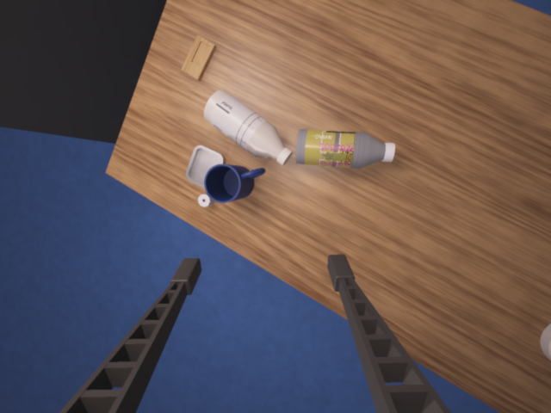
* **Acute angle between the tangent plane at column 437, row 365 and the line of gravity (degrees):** 90
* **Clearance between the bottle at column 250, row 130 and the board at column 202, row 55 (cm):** 7
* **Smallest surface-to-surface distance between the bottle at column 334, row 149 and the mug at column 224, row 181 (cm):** 6
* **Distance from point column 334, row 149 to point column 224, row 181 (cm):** 23
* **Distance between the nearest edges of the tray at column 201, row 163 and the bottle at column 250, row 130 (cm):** 4
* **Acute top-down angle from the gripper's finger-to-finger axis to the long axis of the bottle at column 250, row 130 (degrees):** 38
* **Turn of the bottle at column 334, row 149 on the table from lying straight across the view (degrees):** 5
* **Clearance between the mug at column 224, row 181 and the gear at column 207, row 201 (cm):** 3
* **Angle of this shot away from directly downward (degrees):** 14
